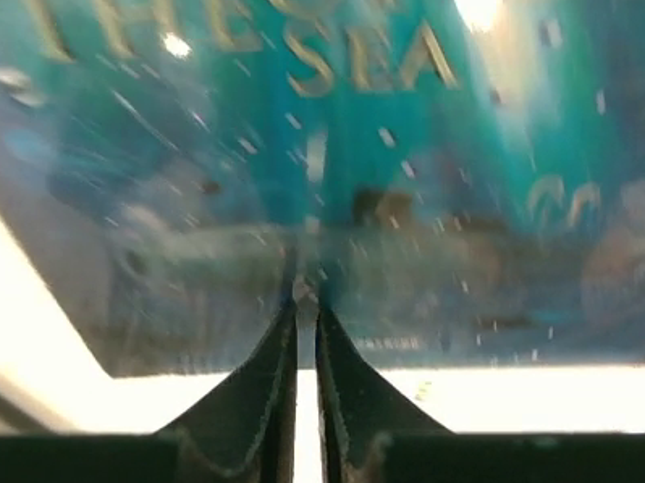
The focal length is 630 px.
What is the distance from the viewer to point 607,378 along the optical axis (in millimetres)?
198

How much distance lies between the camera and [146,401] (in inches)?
8.01

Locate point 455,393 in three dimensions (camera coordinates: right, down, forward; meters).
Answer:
(0.042, 0.048, 0.201)

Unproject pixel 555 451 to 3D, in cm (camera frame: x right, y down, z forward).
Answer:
(1.2, 1.1, 3.4)

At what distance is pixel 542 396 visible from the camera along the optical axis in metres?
0.201

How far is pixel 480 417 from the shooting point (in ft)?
0.672

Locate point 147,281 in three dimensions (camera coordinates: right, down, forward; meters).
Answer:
(-0.031, 0.007, 0.113)

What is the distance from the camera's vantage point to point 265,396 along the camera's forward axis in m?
0.096

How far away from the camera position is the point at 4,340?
196 mm

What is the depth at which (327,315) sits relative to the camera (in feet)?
0.405

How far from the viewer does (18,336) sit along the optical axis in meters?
0.195

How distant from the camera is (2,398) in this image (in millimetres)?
203
